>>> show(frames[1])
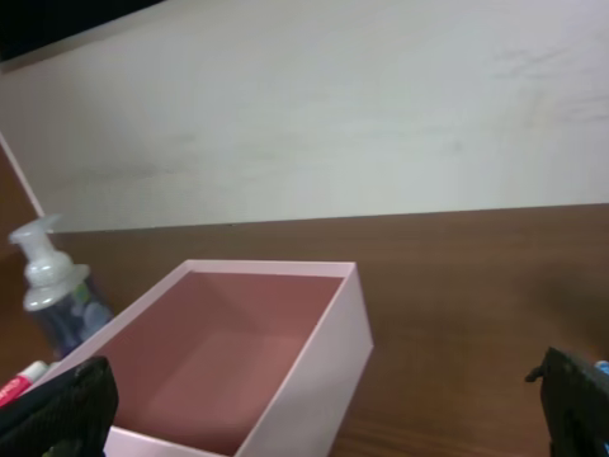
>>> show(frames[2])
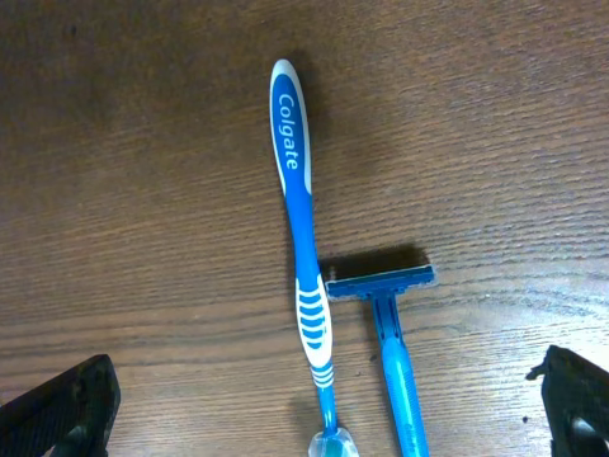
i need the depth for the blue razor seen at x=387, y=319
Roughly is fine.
15 cm
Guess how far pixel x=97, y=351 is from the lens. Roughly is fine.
20 cm
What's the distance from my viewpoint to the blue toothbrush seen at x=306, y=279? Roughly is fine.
16 cm
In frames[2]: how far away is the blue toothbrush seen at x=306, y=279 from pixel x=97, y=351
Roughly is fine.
11 cm
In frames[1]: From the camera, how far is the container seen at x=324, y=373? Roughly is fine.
29 cm
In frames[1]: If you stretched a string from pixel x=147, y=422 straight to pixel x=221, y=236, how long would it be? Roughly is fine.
41 cm
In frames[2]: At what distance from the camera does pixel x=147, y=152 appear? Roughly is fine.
17 cm
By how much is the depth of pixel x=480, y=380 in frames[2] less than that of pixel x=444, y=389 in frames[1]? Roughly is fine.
15 cm
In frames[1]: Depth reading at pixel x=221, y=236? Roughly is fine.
74 cm
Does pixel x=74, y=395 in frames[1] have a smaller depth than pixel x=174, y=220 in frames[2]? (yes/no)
yes
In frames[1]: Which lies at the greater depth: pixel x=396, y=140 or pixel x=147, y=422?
pixel x=396, y=140
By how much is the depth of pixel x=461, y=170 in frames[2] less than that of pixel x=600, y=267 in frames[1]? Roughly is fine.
26 cm
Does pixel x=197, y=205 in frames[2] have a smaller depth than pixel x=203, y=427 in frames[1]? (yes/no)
yes
